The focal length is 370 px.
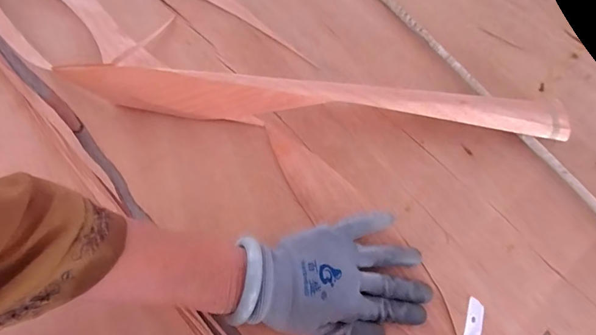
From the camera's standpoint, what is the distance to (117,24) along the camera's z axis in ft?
1.476

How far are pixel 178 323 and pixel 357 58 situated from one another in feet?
1.136

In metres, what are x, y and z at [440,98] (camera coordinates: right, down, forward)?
(0.153, -0.073, 0.395)

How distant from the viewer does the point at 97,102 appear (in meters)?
0.402

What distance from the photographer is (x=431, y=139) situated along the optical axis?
0.409 meters

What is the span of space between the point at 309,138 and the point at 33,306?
0.277 m

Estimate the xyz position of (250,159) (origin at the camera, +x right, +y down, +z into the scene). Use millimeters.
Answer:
(-50, -9, 394)

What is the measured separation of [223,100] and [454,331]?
1.050ft

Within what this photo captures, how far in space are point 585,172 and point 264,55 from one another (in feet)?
1.249

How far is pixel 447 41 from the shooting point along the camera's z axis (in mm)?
457

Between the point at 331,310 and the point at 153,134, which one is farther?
the point at 153,134

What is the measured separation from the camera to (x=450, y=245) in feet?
1.216

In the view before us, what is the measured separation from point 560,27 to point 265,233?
453 mm

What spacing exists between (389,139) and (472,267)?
0.505 feet

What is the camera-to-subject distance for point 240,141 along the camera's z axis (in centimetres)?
40.0

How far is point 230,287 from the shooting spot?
11.49 inches

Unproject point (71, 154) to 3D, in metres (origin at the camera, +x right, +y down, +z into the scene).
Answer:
(-0.235, -0.014, 0.382)

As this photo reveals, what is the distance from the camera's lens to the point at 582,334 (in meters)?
0.339

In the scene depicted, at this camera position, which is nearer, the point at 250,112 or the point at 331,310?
the point at 331,310

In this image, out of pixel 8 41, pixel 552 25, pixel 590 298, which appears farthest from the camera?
pixel 552 25

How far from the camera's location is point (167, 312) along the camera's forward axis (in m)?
0.334

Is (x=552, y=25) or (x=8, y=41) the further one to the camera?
(x=552, y=25)

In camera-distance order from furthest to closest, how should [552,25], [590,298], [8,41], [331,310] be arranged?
1. [552,25]
2. [8,41]
3. [590,298]
4. [331,310]
